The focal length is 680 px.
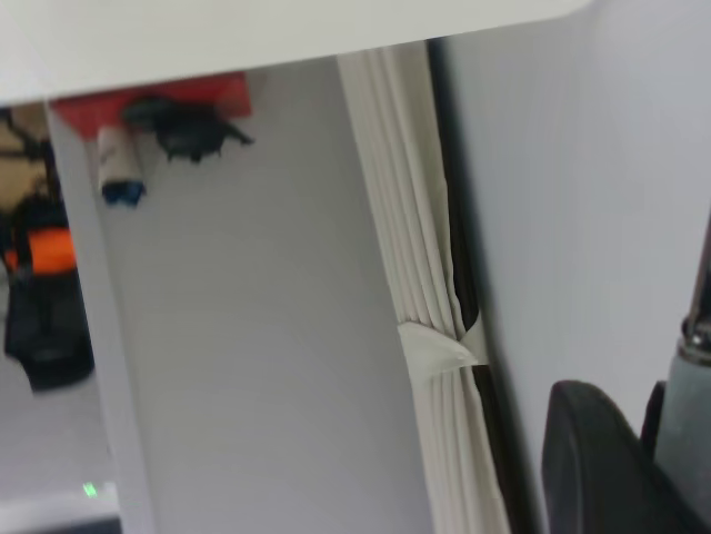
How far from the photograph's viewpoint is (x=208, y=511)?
1.380m

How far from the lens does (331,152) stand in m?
1.489

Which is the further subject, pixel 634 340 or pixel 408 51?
pixel 408 51

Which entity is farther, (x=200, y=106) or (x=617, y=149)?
(x=200, y=106)

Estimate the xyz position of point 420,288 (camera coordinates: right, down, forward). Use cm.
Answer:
(10.3, 2.4, 121.0)

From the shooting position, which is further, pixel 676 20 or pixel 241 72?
pixel 241 72

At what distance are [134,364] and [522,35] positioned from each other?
981mm

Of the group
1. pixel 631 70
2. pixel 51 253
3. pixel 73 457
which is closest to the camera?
pixel 631 70

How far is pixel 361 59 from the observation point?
4.041 feet

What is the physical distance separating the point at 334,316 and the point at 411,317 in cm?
27.1

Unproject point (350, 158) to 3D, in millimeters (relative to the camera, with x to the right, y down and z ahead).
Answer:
(-27, -257, 1493)

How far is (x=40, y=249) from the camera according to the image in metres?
2.950

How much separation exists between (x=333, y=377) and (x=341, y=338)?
8.4 centimetres

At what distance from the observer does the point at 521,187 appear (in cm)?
95.5

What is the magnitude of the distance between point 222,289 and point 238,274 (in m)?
0.046

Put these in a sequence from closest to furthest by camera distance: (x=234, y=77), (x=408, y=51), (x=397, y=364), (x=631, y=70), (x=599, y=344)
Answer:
(x=631, y=70) → (x=599, y=344) → (x=408, y=51) → (x=234, y=77) → (x=397, y=364)

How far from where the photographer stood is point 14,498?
4294 millimetres

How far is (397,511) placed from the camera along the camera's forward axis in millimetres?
1433

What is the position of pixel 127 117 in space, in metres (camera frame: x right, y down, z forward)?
(-0.450, -0.302, 1.310)

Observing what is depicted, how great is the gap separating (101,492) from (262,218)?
361.3 cm

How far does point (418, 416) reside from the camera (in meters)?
1.284

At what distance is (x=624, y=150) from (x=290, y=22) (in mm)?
355

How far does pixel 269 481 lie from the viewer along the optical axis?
55.26 inches
